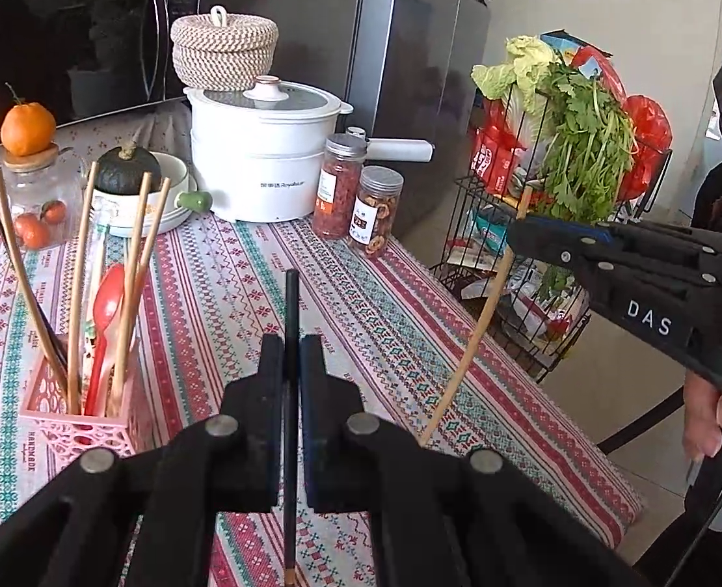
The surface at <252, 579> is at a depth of 0.23 meters.
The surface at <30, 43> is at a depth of 0.34 meters.
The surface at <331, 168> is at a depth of 0.53 meters.
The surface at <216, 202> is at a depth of 0.54 meters.
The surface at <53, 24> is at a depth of 0.35 meters.
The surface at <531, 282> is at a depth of 0.60 meters.
